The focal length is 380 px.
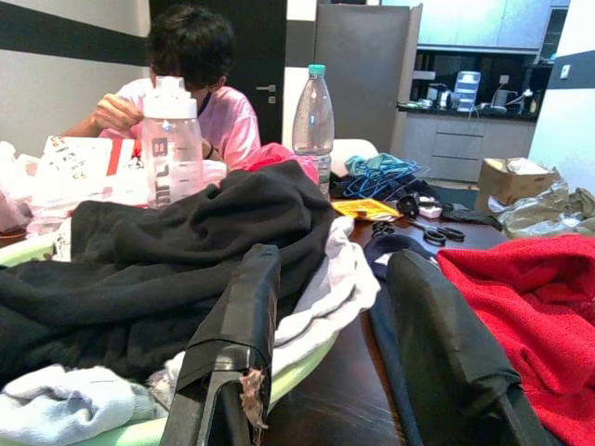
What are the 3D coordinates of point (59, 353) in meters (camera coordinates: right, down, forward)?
(-0.120, 0.070, 0.193)

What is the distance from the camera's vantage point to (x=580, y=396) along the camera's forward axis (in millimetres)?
265

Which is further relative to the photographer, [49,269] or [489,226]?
[489,226]

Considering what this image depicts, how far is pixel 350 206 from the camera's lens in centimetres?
80.0

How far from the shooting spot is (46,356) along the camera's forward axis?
19.1 cm

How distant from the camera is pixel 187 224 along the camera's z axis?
37.0 cm

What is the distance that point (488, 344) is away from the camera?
6.8 centimetres

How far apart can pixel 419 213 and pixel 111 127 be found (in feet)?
2.20

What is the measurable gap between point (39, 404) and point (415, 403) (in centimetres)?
15.4

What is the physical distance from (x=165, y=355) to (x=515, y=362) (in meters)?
0.25

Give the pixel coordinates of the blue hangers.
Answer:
[376, 181]

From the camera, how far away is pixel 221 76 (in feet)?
2.92

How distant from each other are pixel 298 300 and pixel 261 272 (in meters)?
0.20

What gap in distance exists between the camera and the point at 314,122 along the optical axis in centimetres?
67.2

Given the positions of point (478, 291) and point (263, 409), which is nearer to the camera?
point (263, 409)

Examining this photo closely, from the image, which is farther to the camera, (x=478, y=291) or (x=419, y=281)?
(x=478, y=291)

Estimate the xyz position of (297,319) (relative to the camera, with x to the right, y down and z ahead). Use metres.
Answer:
(0.001, 0.057, 0.212)

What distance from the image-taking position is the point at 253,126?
1.03 meters
